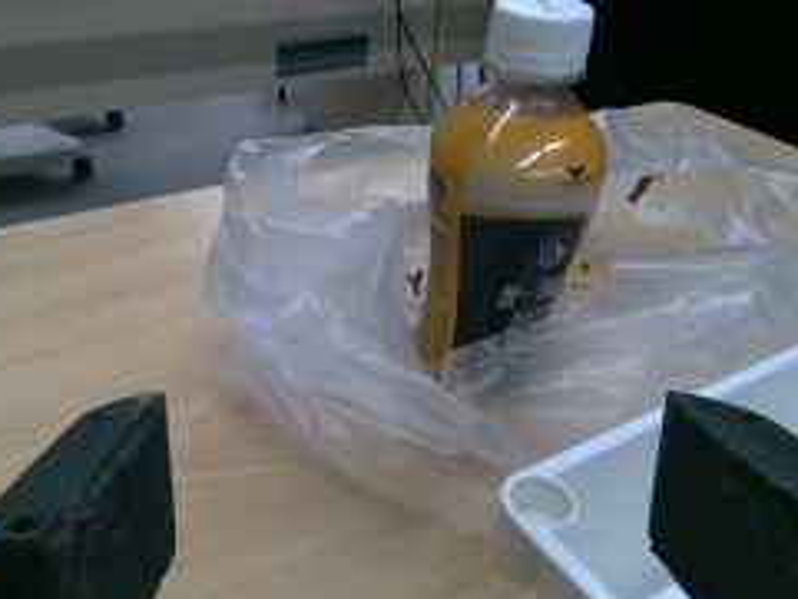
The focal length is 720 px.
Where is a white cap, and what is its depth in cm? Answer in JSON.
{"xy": [534, 47], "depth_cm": 20.6}
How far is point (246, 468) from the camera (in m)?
0.292
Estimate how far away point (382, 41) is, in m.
1.519
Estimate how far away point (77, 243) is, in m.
0.422
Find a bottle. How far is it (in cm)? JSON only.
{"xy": [514, 140], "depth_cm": 21.7}
